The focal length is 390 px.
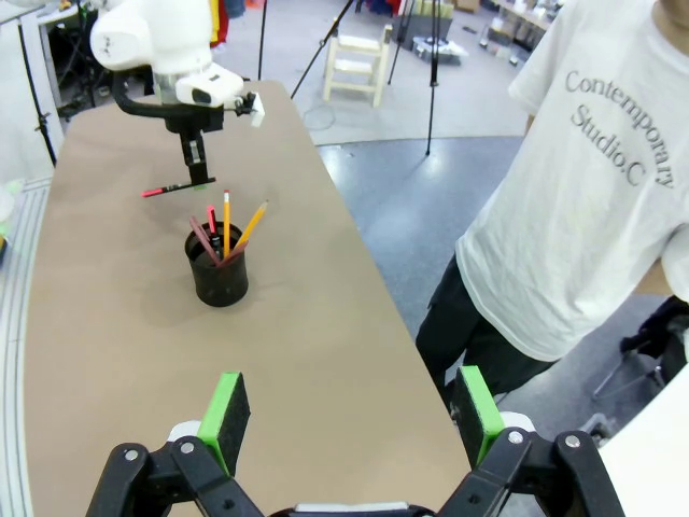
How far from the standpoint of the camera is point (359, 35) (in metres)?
3.730

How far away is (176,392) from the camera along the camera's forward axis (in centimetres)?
46.9

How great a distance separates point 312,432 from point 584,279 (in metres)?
0.463

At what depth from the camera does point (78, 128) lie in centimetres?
78.1

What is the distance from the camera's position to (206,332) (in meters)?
0.530

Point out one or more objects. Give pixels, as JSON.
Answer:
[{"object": "black mesh holder", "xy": [221, 278]}]

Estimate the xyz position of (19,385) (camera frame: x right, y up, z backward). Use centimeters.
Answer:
(-61.0, -21.8, -52.7)

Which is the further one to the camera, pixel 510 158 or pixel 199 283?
pixel 510 158

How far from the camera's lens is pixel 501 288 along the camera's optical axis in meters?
0.680

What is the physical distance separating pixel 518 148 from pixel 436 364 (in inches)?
94.88

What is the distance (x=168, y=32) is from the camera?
1.294 ft

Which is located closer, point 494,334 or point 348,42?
point 494,334

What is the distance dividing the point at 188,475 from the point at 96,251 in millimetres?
637

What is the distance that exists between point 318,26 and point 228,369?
14.249 ft

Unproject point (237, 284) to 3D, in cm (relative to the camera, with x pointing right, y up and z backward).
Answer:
(-15.2, -2.2, -54.5)

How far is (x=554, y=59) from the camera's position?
0.490 m

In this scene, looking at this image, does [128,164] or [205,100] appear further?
[128,164]

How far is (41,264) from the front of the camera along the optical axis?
543 millimetres
